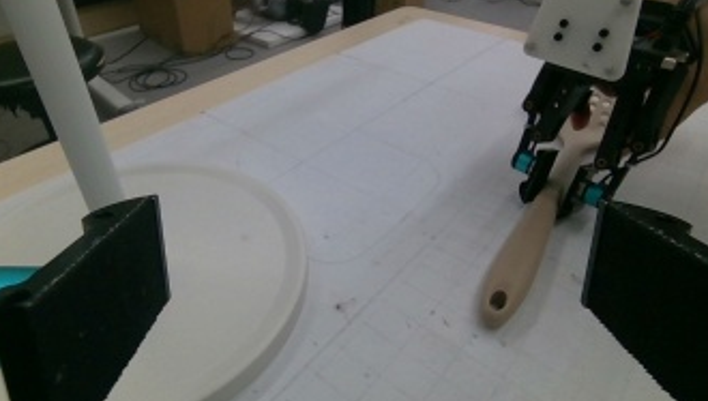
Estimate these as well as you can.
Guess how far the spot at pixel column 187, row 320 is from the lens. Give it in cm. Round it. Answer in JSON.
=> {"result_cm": 24}
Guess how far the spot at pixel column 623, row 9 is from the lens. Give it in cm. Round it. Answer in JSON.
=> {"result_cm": 25}
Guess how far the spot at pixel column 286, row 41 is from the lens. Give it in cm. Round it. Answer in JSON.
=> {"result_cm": 233}
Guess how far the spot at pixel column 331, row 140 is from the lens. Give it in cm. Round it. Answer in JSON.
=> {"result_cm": 41}
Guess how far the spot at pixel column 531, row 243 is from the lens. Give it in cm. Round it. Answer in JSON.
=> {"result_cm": 29}
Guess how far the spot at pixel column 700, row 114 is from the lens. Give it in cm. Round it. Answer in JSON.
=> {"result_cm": 48}
